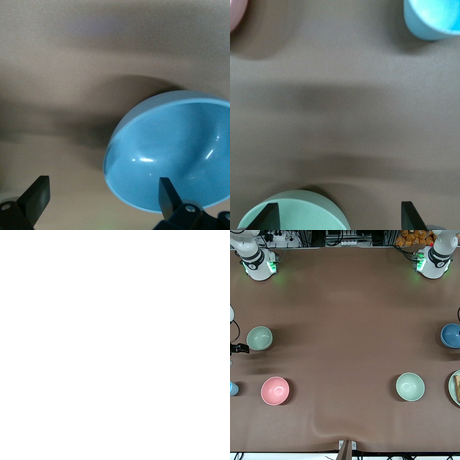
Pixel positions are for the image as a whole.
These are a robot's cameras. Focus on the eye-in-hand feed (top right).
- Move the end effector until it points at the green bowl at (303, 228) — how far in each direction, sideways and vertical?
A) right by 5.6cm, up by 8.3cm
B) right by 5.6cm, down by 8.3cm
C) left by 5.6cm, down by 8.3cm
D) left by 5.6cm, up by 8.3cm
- C) left by 5.6cm, down by 8.3cm
